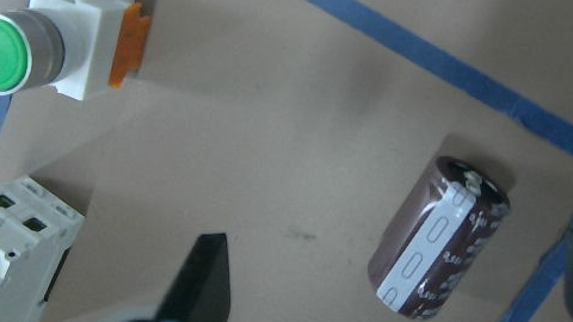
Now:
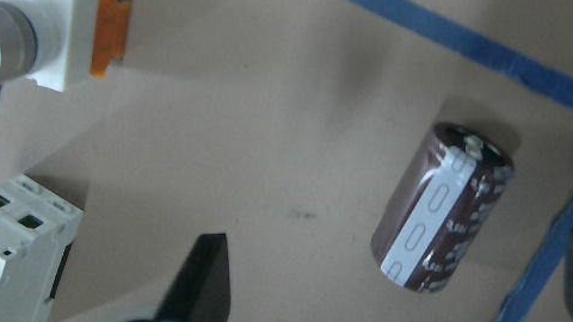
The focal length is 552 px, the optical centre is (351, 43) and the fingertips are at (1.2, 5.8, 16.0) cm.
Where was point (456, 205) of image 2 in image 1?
[453, 237]
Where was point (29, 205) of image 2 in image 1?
[33, 208]
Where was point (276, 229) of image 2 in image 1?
[274, 248]
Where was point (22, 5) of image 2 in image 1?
[51, 15]
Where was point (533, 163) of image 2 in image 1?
[526, 202]
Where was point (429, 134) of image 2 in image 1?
[431, 167]
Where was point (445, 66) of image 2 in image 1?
[449, 102]
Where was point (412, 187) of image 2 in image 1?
[412, 217]
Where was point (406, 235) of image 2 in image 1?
[404, 263]
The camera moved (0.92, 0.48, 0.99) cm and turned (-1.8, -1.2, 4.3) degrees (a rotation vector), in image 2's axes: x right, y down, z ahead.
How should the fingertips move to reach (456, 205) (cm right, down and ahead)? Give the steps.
In image 1: (453, 237)
Lens distortion: small
Without the rotation = (453, 237) rotated by (1.8, 1.2, -4.3) degrees = (477, 210)
Shift in x = 477 - 456 = 21 px
Pixels from centre = 477 - 351 = 126 px
Depth = (focal length * move right - pixels from centre * move ahead) / shift = (552 * 0.92 - 126 * 0.99) / 21 = (507.84 - 124.74) / 21 = 383.1 / 21 = 18.2 cm
Right of the camera = (x - centre x) * depth / focal length = (456 - 351) * 18.2 / 552 = 3.5 cm
Down from the camera = (y - centre y) * depth / focal length = (205 - 43) * 18.2 / 552 = 5.3 cm
Offset = (right, down, depth) - fingertips = (3.5, 5.3, 18.2) - (1.2, 5.8, 16.0) = (2.3, -0.5, 2.2) cm
Is that point where the fingertips would close? no
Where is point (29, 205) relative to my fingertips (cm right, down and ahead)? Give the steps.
In image 1: (33, 208)
Lens distortion: small
Without the rotation = (33, 208) rotated by (1.8, 1.2, -4.3) degrees = (63, 210)
Shift in x = 63 - 29 = 34 px
Pixels from centre = 63 - 351 = -288 px
Depth = (focal length * move right - pixels from centre * move ahead) / shift = (552 * 0.92 - (-288) * 0.99) / 34 = (507.84 - (-285.12)) / 34 = 792.96 / 34 = 23.3 cm
Right of the camera = (x - centre x) * depth / focal length = (29 - 351) * 23.3 / 552 = -13.6 cm
Down from the camera = (y - centre y) * depth / focal length = (205 - 43) * 23.3 / 552 = 6.8 cm
Offset = (right, down, depth) - fingertips = (-13.6, 6.8, 23.3) - (1.2, 5.8, 16.0) = (-14.8, 1.0, 7.3) cm
Is that point where the fingertips would close? no
